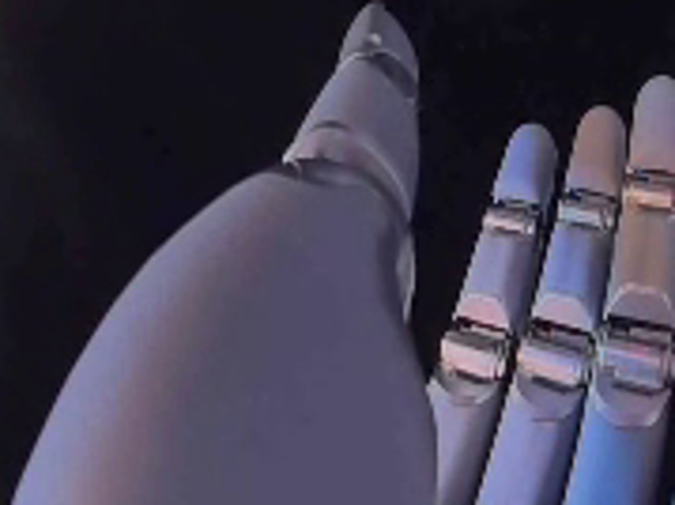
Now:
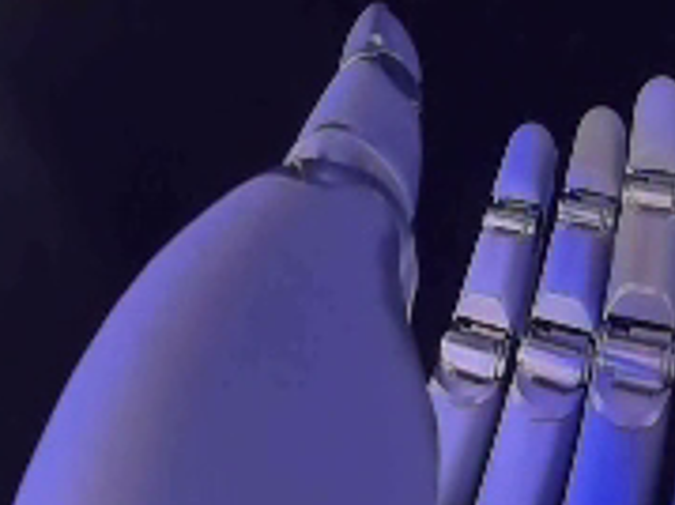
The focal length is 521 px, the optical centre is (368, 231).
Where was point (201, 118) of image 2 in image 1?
[221, 105]
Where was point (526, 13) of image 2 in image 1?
[542, 9]
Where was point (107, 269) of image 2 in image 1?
[125, 251]
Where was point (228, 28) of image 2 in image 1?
[248, 17]
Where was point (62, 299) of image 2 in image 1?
[80, 280]
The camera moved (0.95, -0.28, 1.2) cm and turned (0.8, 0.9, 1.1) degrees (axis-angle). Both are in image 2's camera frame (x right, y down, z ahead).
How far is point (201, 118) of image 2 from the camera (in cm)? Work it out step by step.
Match in image 1: (221, 105)
Lens distortion: too large to triangulate
Depth ≈ 61.5 cm
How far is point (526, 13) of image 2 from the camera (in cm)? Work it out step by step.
Match in image 1: (542, 9)
Lens distortion: too large to triangulate
Depth ≈ 54.5 cm
